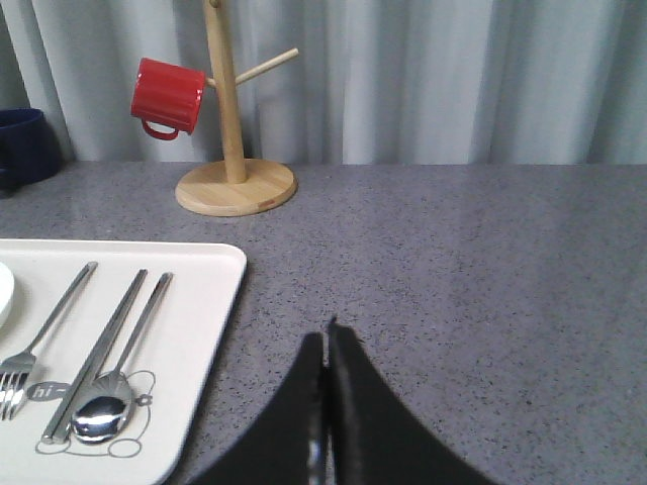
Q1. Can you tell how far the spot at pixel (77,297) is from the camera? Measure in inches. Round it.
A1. Around 17 inches.

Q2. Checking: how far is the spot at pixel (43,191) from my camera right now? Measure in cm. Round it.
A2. Around 62 centimetres.

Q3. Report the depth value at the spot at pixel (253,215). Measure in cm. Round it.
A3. Around 57 centimetres.

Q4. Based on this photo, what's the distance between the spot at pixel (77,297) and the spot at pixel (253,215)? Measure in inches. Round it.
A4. Around 8 inches.

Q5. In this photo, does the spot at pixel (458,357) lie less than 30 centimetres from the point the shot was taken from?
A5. No.

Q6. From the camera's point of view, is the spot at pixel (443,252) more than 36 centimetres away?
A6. Yes.

